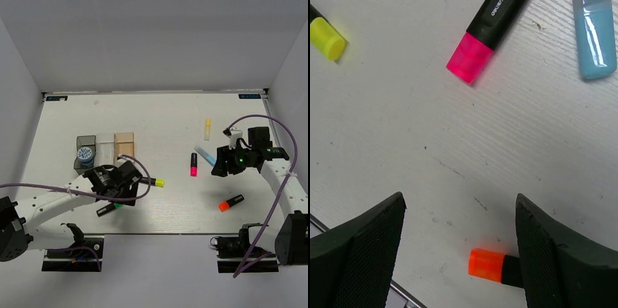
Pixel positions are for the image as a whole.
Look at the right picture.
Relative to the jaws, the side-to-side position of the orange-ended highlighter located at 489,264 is two centimetres right.
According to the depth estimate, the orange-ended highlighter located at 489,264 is twenty-six centimetres from the camera.
